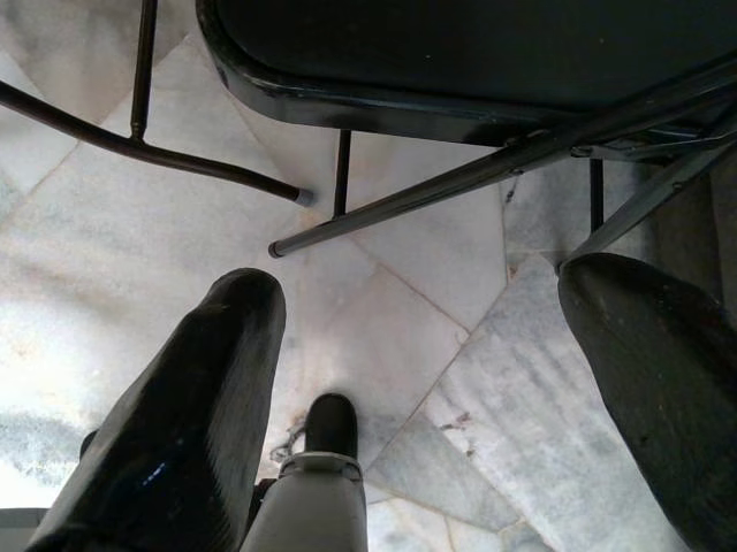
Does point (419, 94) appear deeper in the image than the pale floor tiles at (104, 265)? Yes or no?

No.

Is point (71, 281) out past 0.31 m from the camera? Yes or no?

Yes.

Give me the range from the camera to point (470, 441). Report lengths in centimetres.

65.2 cm.

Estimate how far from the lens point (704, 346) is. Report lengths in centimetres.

6.4 cm.

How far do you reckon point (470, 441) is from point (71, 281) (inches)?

23.9 in.

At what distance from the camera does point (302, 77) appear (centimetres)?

25.7 cm.

